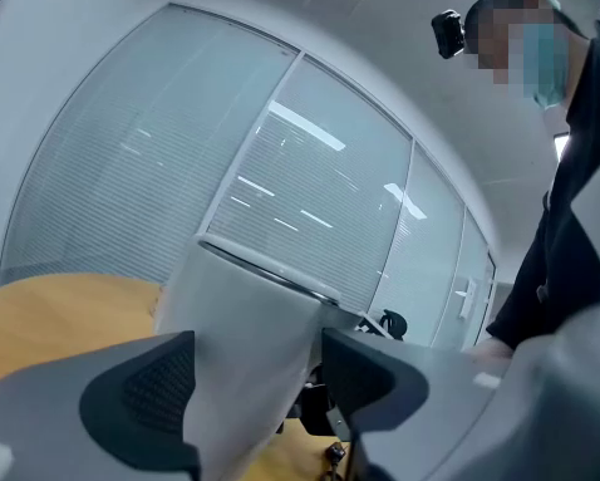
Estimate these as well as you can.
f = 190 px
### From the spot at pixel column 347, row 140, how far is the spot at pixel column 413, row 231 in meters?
0.849 meters.

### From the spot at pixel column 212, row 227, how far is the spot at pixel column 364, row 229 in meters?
0.884 meters.

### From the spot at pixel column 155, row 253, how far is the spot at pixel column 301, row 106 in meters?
1.144 meters.

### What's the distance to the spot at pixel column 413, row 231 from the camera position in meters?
1.402 meters.

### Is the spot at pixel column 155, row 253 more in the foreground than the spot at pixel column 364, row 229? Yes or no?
Yes.

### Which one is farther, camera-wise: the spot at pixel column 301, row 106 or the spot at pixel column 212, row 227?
The spot at pixel column 301, row 106.

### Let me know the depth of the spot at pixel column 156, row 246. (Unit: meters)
0.697 meters.

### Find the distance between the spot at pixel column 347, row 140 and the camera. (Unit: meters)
1.138 meters.

